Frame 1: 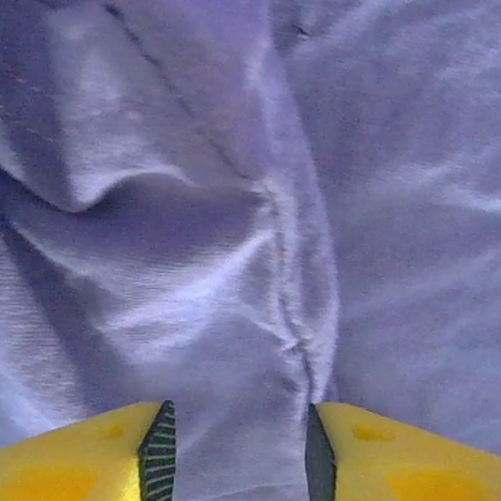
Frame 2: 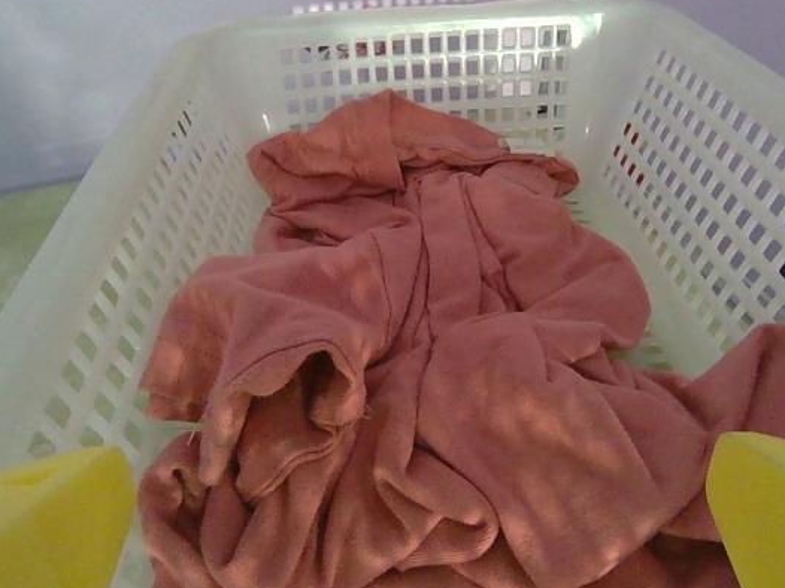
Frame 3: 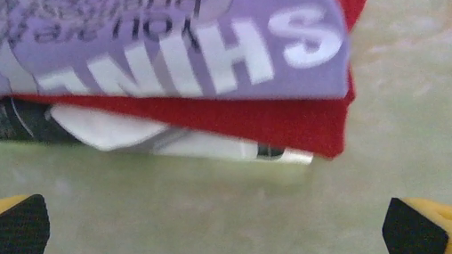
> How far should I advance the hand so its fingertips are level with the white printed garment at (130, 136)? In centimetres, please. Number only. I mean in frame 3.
8.8
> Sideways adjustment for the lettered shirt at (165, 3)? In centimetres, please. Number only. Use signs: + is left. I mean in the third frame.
+2.5
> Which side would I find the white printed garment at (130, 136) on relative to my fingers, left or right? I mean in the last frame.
left
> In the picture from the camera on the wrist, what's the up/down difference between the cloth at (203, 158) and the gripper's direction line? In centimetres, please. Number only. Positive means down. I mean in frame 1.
-3.0
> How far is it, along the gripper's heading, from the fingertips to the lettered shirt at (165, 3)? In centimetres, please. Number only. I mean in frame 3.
10.0
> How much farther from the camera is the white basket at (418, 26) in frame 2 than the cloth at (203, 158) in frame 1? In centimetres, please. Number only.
21.4
